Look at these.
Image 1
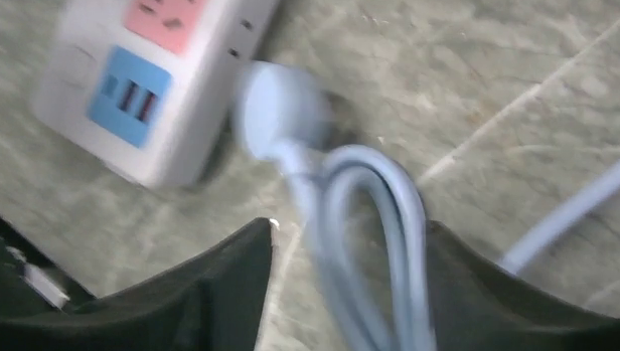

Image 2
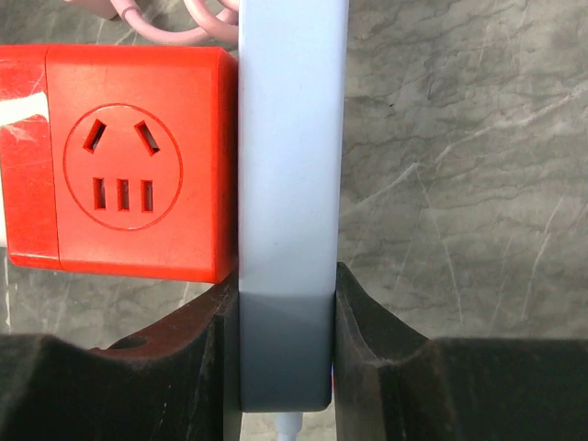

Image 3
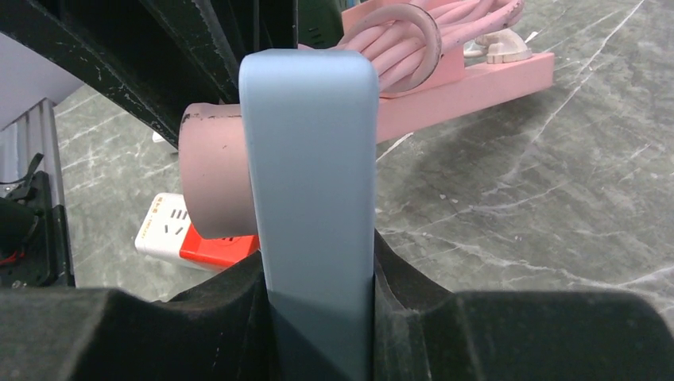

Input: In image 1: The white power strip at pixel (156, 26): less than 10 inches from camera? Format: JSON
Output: {"result": true}
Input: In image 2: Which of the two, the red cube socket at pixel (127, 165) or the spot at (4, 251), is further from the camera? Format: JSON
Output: {"result": "spot at (4, 251)"}
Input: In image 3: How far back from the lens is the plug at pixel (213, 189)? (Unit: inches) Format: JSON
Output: {"result_in": 3}
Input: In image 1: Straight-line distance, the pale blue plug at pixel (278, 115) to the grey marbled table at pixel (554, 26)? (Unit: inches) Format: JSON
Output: {"result_in": 4}
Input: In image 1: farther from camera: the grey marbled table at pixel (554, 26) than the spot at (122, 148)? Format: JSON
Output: {"result": false}
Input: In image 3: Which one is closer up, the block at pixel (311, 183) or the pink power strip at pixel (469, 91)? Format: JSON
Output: {"result": "block"}
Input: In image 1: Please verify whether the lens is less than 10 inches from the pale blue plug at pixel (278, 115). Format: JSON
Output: {"result": true}
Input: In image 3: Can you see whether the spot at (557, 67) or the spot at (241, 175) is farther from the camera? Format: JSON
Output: {"result": "spot at (557, 67)"}
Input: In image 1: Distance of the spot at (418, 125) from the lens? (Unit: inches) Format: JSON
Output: {"result_in": 7}
